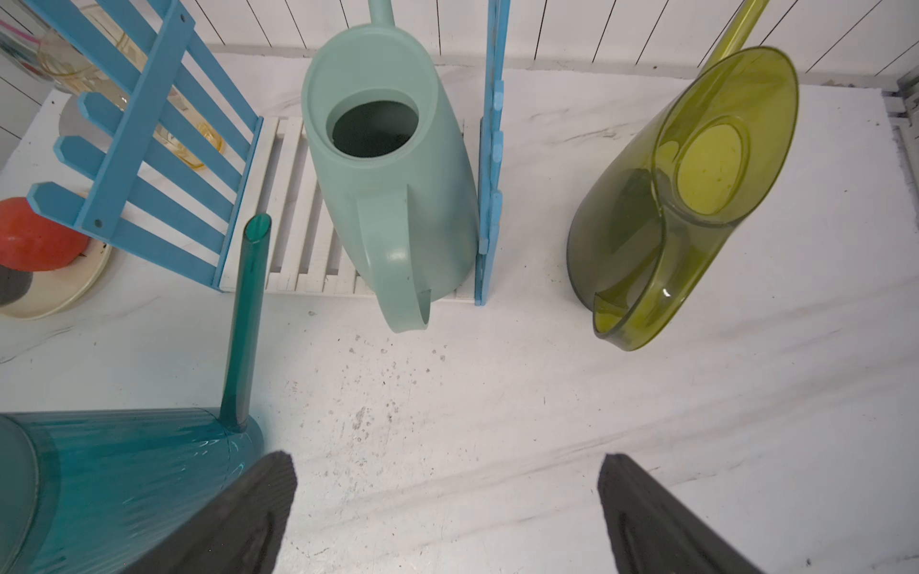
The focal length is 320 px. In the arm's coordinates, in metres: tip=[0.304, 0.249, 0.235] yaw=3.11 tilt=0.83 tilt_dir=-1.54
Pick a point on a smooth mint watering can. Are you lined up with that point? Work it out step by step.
Smooth mint watering can: pixel (390, 160)
Spot straight below the gripper: (465, 434)
Error right in the picture ≈ -0.036 m
Error up in the picture ≈ 0.137 m
Picture right, in the arm's axes = (cos(yaw), sin(yaw)) = (cos(3.11), sin(3.11)) = (-1.000, 0.032)
Picture up, in the arm's axes = (-sin(yaw), cos(yaw)) = (-0.032, -1.000)
Move = error right × picture right + error up × picture up = -0.036 × (-1.000, 0.032) + 0.137 × (-0.032, -1.000) = (0.032, -0.138) m
Target = tip + move = (0.304, 0.249) + (0.032, -0.138) = (0.336, 0.111) m
Distance to move = √(0.032² + (-0.138)²) = 0.142 m
Lined up (within 0.02 m)? 0.142 ≥ 0.02, so no
